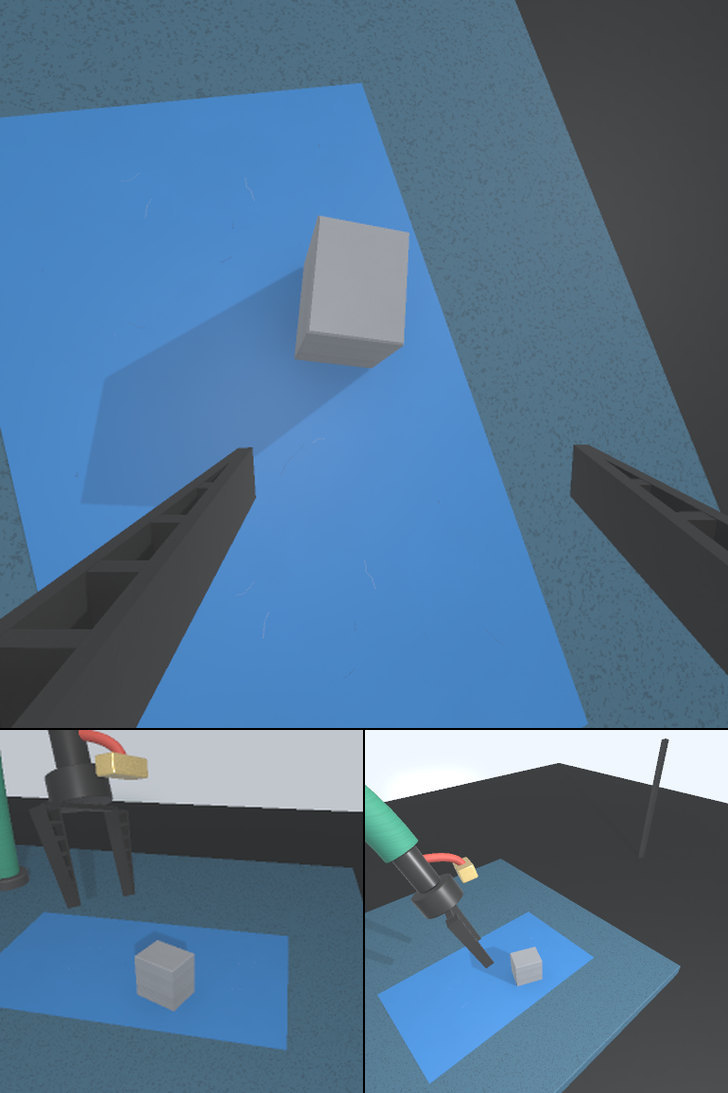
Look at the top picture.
How far is the block at <353, 294> from where the picture was taken, in cm? Answer in a sentence. In this image, the depth of the block at <353, 294> is roughly 21.0cm.
Does the spot at <280, 450> or the spot at <321, 316> sit farther from the camera? Answer in a sentence. Of the spot at <280, 450> and the spot at <321, 316>, the more remote from the camera is the spot at <280, 450>.
The spot at <251, 40> is how far from the camera, in cm? Answer in a sentence. The range from the camera to the spot at <251, 40> is 29.3cm.
need distance the spot at <696, 215> to the block at <353, 294>
Report lengths in cm. Answer in a sentence. A string stretched from the spot at <696, 215> to the block at <353, 294> would measure 195.3cm.
Which one is more in the foreground, the spot at <88, 316> or the spot at <696, 215>? Answer in a sentence. Between the spot at <88, 316> and the spot at <696, 215>, the one closer to the camera is the spot at <88, 316>.
